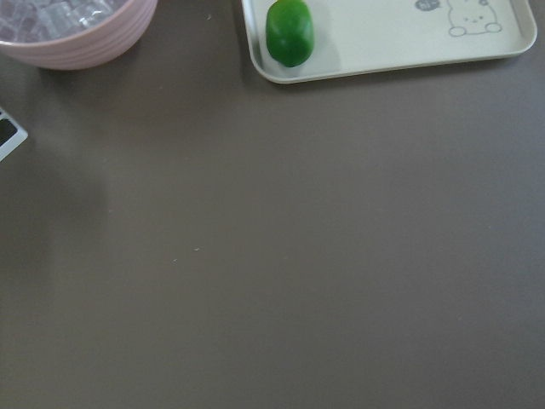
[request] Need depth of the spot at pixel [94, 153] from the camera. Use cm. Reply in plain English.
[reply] From the lens, the spot at pixel [94, 153] is about 38.8 centimetres away.
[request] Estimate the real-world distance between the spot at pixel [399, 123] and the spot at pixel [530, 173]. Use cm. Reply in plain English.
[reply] From the spot at pixel [399, 123] to the spot at pixel [530, 173] it is 13.9 centimetres.
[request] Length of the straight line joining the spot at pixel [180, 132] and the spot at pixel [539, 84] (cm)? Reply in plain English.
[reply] The distance separating the spot at pixel [180, 132] and the spot at pixel [539, 84] is roughly 37.9 centimetres.
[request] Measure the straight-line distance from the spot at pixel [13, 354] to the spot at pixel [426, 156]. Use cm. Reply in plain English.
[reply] In the real scene, the spot at pixel [13, 354] and the spot at pixel [426, 156] are separated by 42.4 centimetres, point to point.
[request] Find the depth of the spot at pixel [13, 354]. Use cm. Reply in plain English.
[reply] From the viewpoint of this photo, the spot at pixel [13, 354] is 34.6 centimetres away.
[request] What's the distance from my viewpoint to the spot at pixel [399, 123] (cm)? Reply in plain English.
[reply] The camera is separated from the spot at pixel [399, 123] by 40.3 centimetres.
